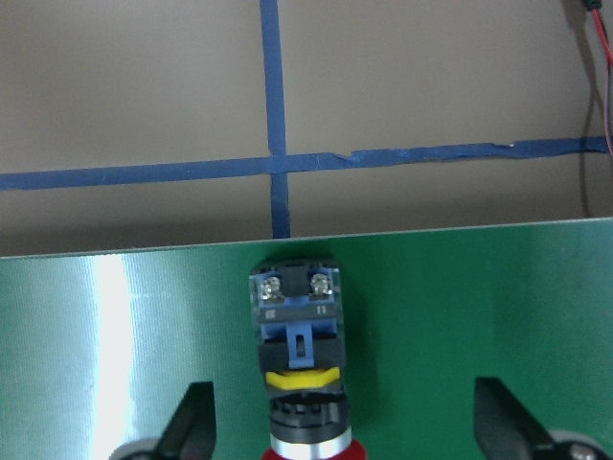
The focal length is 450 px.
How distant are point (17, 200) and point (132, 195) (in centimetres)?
6.8

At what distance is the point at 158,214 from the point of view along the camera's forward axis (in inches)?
10.07

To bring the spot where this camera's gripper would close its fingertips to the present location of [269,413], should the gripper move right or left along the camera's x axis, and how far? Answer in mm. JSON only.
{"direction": "left", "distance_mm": 28}

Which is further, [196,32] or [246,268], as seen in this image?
[196,32]

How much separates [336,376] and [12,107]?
24.1 cm

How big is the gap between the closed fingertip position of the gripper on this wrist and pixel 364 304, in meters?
0.04

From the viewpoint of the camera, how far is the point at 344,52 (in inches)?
9.96

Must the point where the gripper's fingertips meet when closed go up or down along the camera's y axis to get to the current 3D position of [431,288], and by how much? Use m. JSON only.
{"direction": "up", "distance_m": 0.034}

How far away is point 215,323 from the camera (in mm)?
181

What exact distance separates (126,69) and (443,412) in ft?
0.80

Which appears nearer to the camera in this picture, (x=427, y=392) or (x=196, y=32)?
(x=427, y=392)

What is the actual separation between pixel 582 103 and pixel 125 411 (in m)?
0.28

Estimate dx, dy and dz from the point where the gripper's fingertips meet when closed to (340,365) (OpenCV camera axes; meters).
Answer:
(0.000, -0.007, 0.007)

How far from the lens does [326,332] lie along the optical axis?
0.556 ft

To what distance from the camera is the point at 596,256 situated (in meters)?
0.18

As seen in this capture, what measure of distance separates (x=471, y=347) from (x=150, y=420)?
0.13 m

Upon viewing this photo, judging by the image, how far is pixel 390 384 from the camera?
0.592 feet

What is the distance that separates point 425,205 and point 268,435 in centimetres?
14.5

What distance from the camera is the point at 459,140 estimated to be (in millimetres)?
251

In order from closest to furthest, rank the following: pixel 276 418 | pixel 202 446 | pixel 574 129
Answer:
pixel 202 446 → pixel 276 418 → pixel 574 129

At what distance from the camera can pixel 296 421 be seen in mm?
162

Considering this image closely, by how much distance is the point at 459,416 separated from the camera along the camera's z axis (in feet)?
0.59

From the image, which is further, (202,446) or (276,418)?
(276,418)

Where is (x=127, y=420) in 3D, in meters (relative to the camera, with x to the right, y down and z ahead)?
(-0.074, 0.078, 0.183)

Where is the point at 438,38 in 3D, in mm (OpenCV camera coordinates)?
(73, -108, 251)

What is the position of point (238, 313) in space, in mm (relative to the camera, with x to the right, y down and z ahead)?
(-28, 34, 181)

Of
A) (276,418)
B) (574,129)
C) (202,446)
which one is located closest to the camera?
(202,446)
